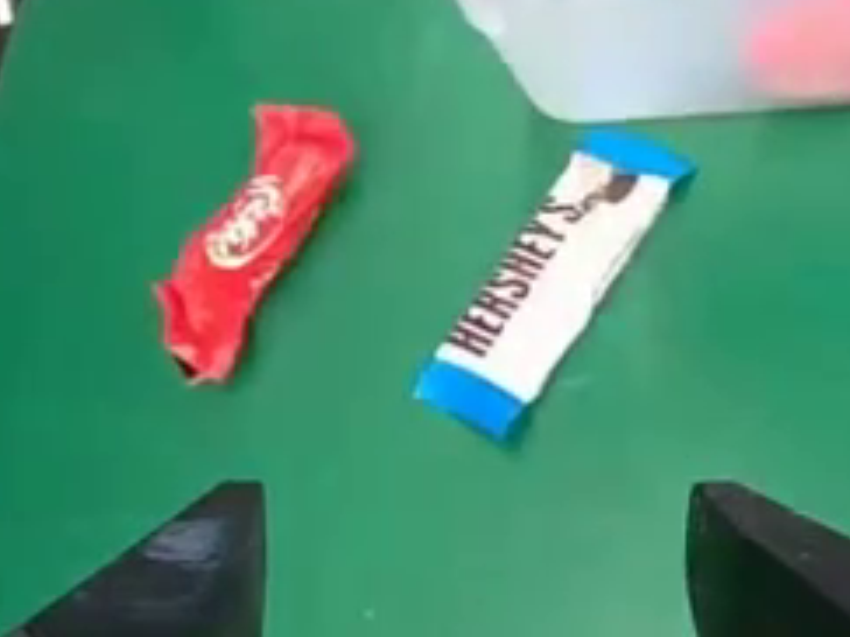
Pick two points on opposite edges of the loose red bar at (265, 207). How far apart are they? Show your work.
Real size ~ 8.9 cm
Edges: (180, 366), (318, 110)
Size in pixels = sqrt((318 - 180)**2 + (366 - 110)**2) = 291 px
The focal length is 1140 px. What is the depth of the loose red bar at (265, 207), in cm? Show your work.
Distance from the camera = focal length * real size / size in pixels = 1140 * 8.9 / 291 = 34.9 cm
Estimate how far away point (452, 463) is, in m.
0.30
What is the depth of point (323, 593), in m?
0.29
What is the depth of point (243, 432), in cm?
32.4
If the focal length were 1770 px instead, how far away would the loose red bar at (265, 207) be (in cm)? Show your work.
Distance from the camera = focal length * real size / size in pixels = 1770 * 8.9 / 291 = 54.1 cm
